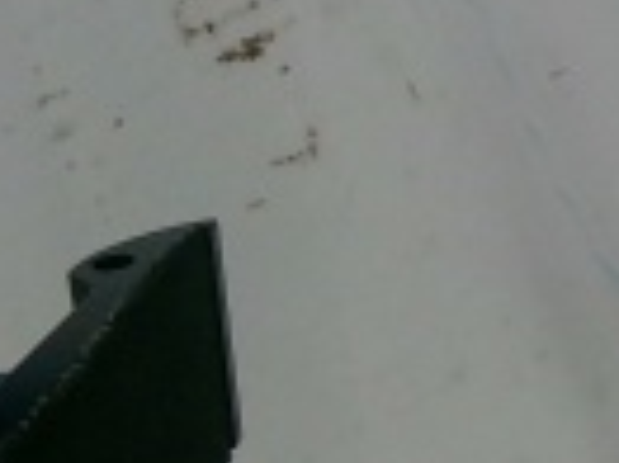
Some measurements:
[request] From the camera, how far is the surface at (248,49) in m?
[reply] 0.292 m
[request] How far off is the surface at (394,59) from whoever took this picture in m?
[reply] 0.283 m
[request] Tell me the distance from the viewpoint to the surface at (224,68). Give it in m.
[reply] 0.292 m
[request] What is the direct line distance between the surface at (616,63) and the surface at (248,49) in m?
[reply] 0.101 m
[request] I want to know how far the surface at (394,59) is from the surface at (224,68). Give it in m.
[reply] 0.047 m
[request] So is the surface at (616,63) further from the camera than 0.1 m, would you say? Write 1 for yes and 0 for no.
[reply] 1
